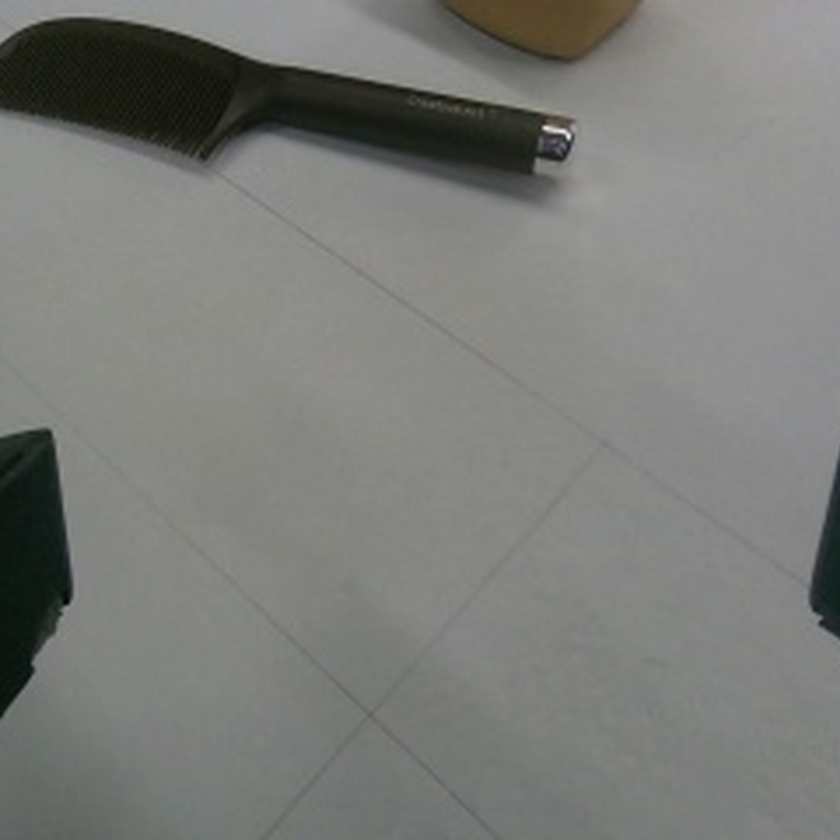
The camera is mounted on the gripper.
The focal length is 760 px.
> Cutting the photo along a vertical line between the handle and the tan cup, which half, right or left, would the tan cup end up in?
Right.
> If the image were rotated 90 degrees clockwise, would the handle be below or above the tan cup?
Above.
